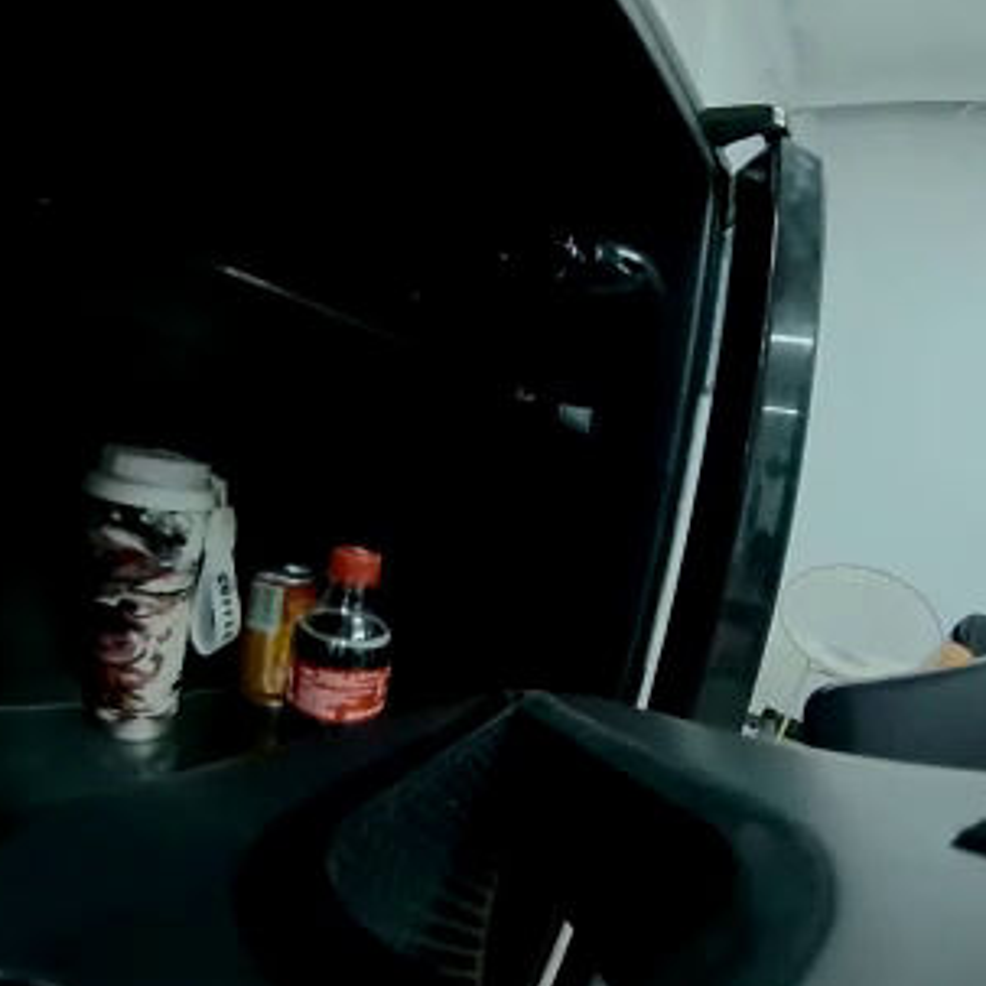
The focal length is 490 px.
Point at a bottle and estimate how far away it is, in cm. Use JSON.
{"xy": [340, 639], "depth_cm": 25.2}
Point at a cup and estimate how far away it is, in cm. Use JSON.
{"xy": [141, 593], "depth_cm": 25.0}
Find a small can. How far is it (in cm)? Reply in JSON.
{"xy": [271, 632], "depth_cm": 34.3}
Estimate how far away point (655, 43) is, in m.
0.175
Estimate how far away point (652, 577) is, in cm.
24.4
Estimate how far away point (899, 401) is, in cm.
151.4
